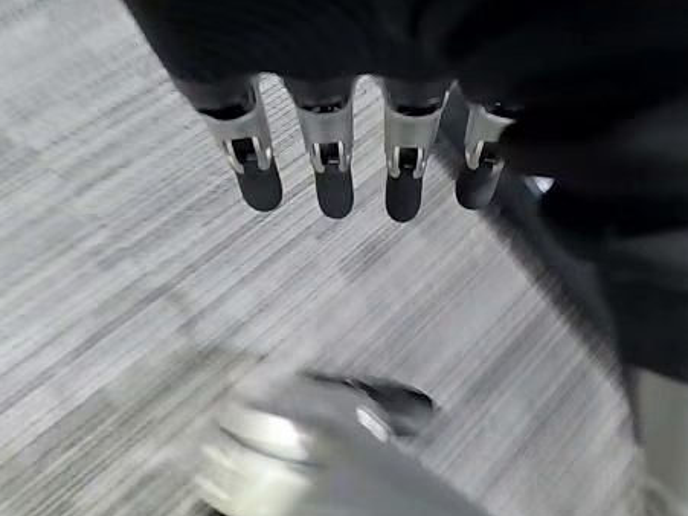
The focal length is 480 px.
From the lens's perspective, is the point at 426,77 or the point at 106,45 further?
the point at 106,45

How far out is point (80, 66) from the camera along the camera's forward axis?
646 mm

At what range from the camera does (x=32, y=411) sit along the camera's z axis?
53.5 centimetres

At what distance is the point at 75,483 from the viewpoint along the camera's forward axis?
1.718ft

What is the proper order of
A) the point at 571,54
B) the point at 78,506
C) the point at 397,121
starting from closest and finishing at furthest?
the point at 571,54
the point at 397,121
the point at 78,506

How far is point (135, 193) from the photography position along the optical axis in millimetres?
619

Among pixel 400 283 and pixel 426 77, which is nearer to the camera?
pixel 426 77

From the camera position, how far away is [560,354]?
69.7 cm

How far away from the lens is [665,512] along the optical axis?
0.264 feet

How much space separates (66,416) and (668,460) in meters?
0.604

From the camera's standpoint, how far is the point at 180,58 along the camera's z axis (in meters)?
0.092

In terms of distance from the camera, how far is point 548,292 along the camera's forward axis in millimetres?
722

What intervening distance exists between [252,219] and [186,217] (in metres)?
0.077

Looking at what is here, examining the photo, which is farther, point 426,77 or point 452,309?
point 452,309

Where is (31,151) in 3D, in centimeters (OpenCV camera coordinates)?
(-35.1, -11.6, 60.8)

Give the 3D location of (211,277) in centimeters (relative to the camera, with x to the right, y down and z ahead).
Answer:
(-16.2, 2.5, 61.2)

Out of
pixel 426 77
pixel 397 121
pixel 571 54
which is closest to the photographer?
pixel 571 54

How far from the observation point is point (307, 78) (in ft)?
0.306

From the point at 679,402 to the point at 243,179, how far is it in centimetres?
14.6

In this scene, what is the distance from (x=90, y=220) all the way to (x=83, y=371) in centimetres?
17.4

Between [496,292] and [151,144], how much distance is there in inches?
19.76

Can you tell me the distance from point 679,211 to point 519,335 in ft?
2.270

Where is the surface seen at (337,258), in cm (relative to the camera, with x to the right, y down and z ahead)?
(-0.8, 0.1, 65.5)
